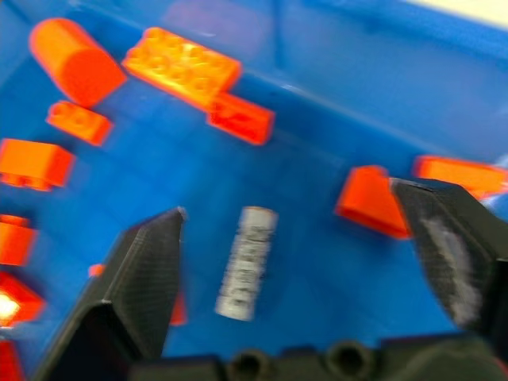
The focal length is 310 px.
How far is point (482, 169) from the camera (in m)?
0.128
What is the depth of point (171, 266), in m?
0.093
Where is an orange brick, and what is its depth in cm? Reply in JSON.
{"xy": [171, 63], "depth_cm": 17.0}
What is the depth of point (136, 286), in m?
0.071
